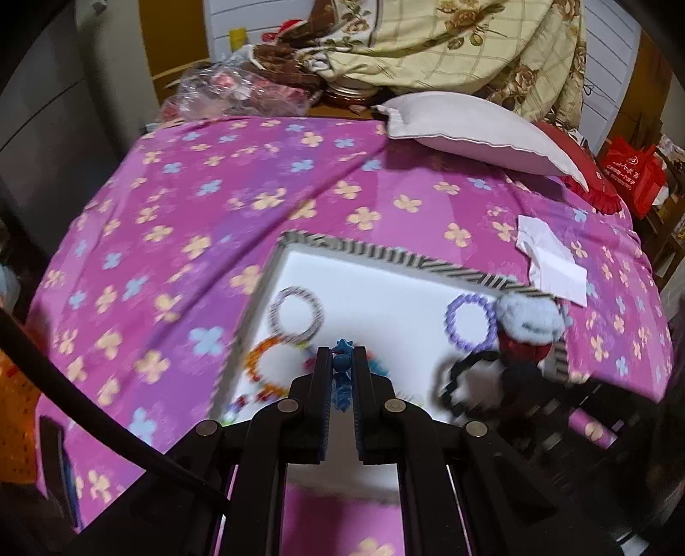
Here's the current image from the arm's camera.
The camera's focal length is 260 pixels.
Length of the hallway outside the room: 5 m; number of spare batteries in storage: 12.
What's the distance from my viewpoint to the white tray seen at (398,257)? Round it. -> 10 in
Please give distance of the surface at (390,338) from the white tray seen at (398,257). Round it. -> 3 in
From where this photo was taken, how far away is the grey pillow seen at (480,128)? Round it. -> 13 in
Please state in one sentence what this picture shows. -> The picture shows a dark gripper above a white tray holding several bracelet-like rings, set on a pink and purple floral cloth.
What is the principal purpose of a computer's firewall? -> A firewall monitors and filters network traffic in order to block unauthorised access.
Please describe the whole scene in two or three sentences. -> A bed-like or table-like surface is covered with a pink and purple cloth patterned with yellow and blue flowers. On it rests a white tray with a striped rim, containing several beaded or twisted rings, with a dark gripper reaching over it. Behind the tray are a pale pillow, a red fringed cushion, a crumpled floral fabric and some clear plastic wrapping.
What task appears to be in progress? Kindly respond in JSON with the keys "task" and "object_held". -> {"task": "picking up or placing small bracelet-like items in a tray", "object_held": "a small blue object that appears to be between the gripper's jaws"}
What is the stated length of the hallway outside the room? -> The stated length of the hallway is 5 m.
